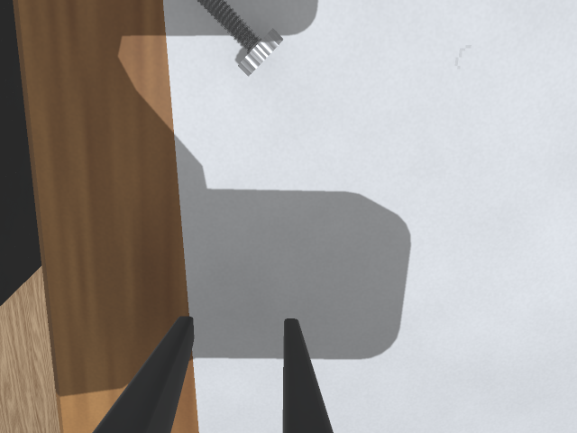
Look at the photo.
The horizontal offset in the image from the tool tip to pixel (160, 308) is 2.0 centimetres to the left.
The side offset from the fingertips to pixel (150, 50) works out to 1.6 centimetres to the left.
For the arm to point straight at the bolt at (243, 34), its up/down shift in the gripper's own frame is 6.4 centimetres up.
Projected onto the approach axis, the distance from the fingertips to pixel (398, 222) comes to 0.8 centimetres.
